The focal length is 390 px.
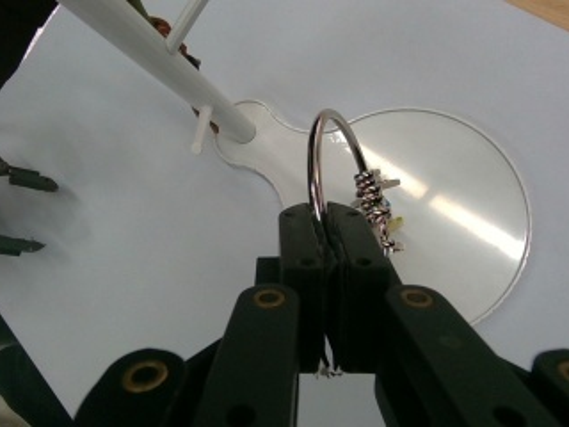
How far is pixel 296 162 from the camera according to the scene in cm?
30.9

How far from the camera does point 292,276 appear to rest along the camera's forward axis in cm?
7.9

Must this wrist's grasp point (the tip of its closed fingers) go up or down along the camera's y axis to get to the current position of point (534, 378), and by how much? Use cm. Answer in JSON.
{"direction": "down", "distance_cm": 1.8}

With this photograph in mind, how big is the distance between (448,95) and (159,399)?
300 mm

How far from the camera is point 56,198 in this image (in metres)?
0.398

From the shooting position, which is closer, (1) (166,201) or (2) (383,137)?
(2) (383,137)

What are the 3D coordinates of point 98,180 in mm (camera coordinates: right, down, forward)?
(-184, -33, 383)

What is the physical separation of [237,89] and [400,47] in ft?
0.470

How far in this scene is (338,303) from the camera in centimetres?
8.3

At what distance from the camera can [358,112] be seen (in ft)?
1.017

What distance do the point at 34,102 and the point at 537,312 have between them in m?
0.513

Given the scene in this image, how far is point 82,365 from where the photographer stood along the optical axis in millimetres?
360

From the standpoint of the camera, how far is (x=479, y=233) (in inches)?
10.24

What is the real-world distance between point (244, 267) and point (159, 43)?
0.183 m

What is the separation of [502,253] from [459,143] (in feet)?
0.268

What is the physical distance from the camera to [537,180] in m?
0.264

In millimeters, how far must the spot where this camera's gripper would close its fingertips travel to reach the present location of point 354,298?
36

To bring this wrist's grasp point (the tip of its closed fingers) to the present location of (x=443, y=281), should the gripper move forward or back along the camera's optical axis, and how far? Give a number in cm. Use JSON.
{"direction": "forward", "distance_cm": 14.9}

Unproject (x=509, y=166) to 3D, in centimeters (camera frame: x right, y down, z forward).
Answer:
(15.4, -3.2, 26.2)

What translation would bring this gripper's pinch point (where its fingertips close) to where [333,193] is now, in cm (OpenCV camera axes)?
(2.8, -2.2, 18.3)

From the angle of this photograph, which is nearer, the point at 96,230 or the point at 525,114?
the point at 525,114

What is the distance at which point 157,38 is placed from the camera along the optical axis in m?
0.198

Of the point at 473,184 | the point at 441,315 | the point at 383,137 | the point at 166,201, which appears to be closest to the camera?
the point at 441,315

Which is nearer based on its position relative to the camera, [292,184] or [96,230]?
[292,184]

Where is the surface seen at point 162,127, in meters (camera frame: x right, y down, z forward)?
(-0.116, -0.082, 0.368)

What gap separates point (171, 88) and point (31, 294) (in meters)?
0.293

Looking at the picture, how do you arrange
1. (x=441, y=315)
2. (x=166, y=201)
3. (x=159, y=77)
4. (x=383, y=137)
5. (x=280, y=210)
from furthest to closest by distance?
(x=166, y=201) → (x=280, y=210) → (x=383, y=137) → (x=159, y=77) → (x=441, y=315)
